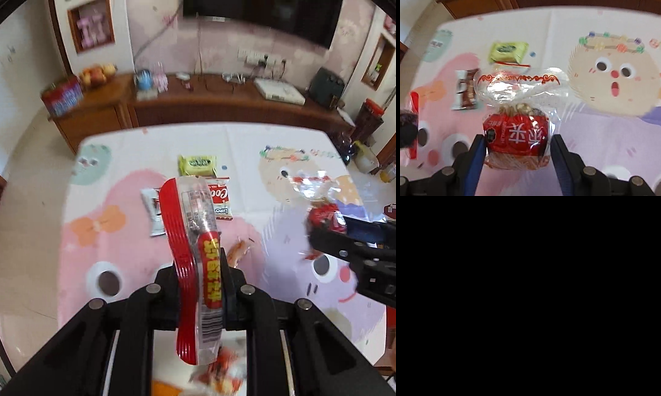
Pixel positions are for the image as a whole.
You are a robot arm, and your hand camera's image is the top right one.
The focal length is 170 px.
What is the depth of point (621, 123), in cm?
21.5
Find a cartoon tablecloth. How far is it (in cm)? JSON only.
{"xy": [614, 125], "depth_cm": 21.7}
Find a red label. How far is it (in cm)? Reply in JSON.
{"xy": [517, 133], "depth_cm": 10.6}
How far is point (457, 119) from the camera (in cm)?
30.3
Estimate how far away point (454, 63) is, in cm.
36.6
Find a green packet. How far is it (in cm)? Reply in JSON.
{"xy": [508, 50], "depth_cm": 30.8}
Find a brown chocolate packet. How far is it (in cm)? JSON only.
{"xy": [466, 89], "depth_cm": 30.2}
